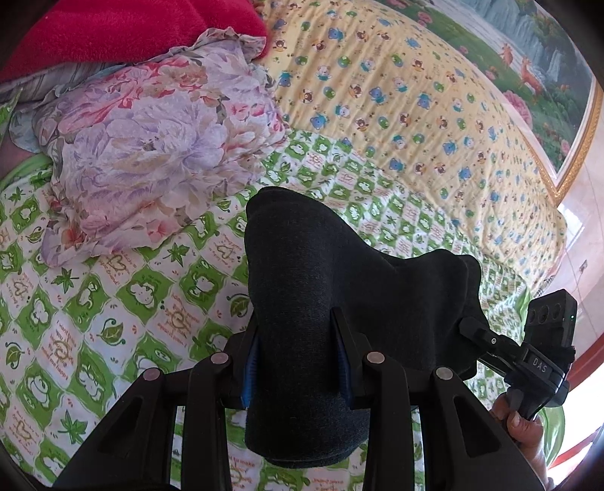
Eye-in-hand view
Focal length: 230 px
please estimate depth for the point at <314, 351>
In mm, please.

~99 mm

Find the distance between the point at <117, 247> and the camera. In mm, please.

~156 mm

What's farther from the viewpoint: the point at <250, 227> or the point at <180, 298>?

the point at <180, 298>

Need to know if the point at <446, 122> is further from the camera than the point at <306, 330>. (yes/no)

yes

